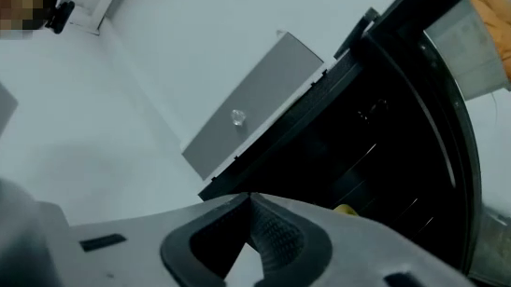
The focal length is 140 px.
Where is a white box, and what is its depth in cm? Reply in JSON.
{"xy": [253, 109], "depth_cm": 17.8}
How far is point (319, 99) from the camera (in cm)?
17.2
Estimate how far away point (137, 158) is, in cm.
50.8
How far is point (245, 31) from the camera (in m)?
0.521
